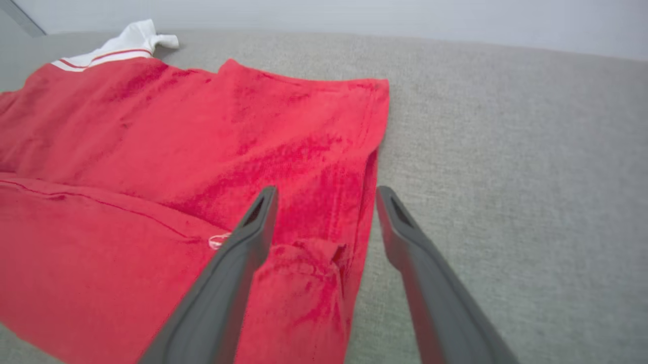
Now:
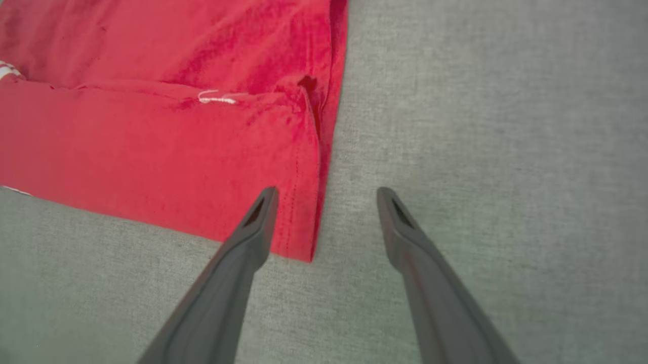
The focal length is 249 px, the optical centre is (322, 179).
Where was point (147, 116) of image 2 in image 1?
[142, 236]
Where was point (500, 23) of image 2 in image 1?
[527, 206]
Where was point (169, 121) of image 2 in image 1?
[165, 248]
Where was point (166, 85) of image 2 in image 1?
[173, 207]
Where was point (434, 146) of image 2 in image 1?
hidden
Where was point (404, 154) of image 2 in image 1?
hidden
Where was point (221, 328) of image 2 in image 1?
on the gripper
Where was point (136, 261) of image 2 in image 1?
out of view
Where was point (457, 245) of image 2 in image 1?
out of view
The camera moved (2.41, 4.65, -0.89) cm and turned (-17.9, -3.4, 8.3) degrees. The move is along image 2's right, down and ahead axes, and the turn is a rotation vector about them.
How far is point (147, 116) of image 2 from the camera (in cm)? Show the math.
Match in image 1: (142, 236)
Lens distortion: small
With the camera's turn undone = (142, 236) rotated by (17.9, 3.4, -8.3) degrees = (173, 179)
Shift in y = 179 - 116 = 63 px
Pixels from centre = 179 - 179 = 0 px
Depth = (focal length * move down - pixels from centre * move ahead) / shift = (249 * 4.65 - 0 * (-0.89)) / 63 = (1157.85 - 0) / 63 = 1157.85 / 63 = 18.4 cm
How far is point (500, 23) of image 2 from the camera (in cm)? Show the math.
Match in image 1: (527, 206)
Lens distortion: too large to triangulate
Depth ≈ 14.3 cm
